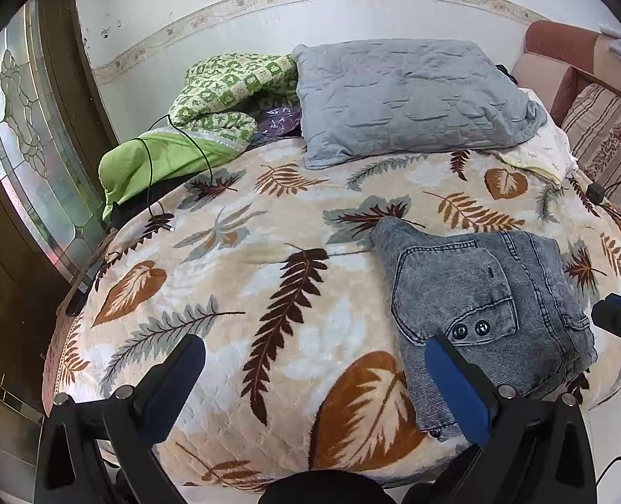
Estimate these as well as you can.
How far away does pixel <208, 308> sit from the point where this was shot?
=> approx. 304mm
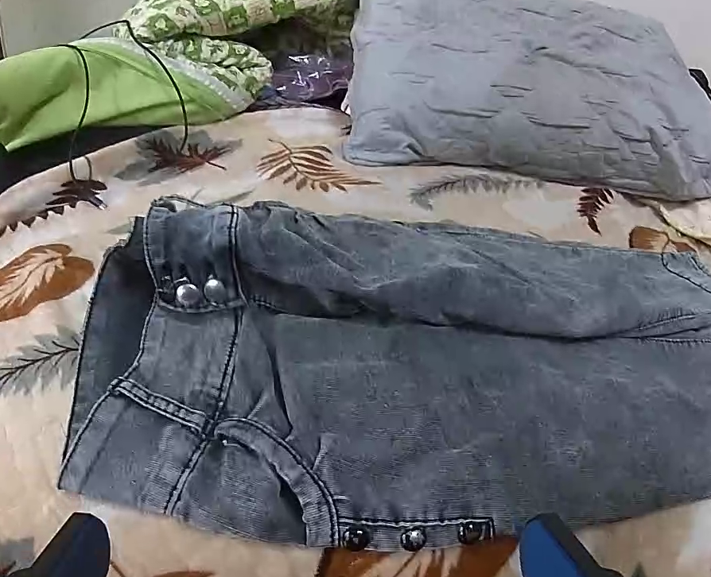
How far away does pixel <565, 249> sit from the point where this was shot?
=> approx. 506mm
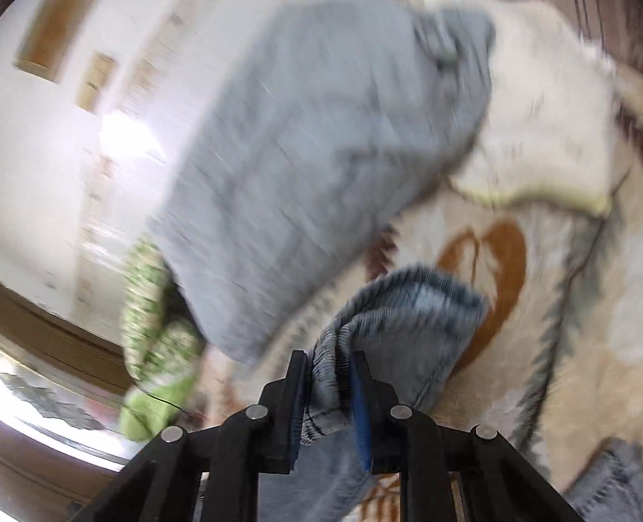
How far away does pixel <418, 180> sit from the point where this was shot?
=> approx. 286mm
